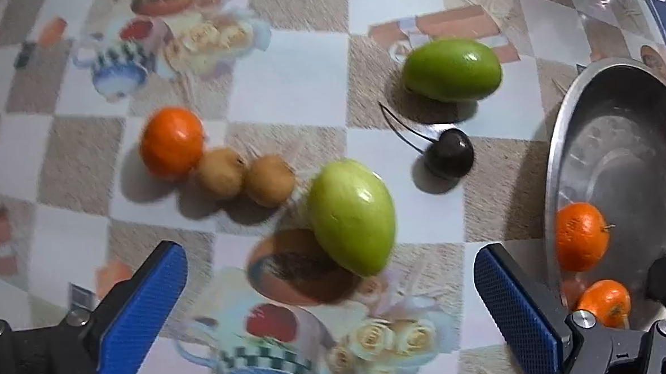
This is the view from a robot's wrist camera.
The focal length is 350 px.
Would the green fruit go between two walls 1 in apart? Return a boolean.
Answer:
false
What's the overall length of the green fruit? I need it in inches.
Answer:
2.1
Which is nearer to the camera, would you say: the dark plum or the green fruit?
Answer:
green fruit
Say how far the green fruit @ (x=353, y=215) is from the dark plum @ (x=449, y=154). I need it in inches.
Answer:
2.5
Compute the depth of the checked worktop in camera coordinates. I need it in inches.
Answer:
7.7
